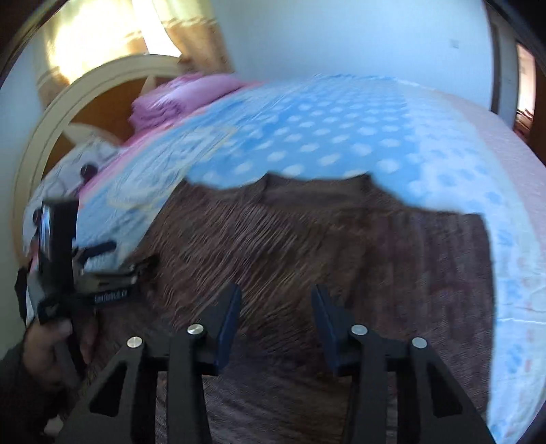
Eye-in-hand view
How far is the spot at pixel (278, 289) from me, looking through this camera?
Answer:
The estimated depth of the spot at pixel (278, 289) from the camera is 16.1 cm.
How far is the spot at pixel (249, 238) from me, looking through this camera?
Answer:
The estimated depth of the spot at pixel (249, 238) from the camera is 20.2 cm.
How far is the spot at pixel (110, 321) from me, looking through this camera?
Answer:
The estimated depth of the spot at pixel (110, 321) from the camera is 17.3 cm.
How far is the spot at pixel (229, 324) from me, looking through this camera?
Answer:
The estimated depth of the spot at pixel (229, 324) from the camera is 8.4 cm.
How far is the spot at pixel (353, 358) from me, looking through this camera?
Answer:
The estimated depth of the spot at pixel (353, 358) from the camera is 6.3 cm.
How far is the spot at pixel (281, 63) from me, looking through this camera?
Answer:
The estimated depth of the spot at pixel (281, 63) from the camera is 160.3 cm.
dist the spot at pixel (229, 324) to the spot at pixel (281, 63)?
Answer:
From the spot at pixel (229, 324) to the spot at pixel (281, 63) it is 234.7 cm.
What's the camera's distance to the spot at pixel (286, 336)?
Answer:
Along the camera's viewing axis, the spot at pixel (286, 336) is 13.6 cm out.
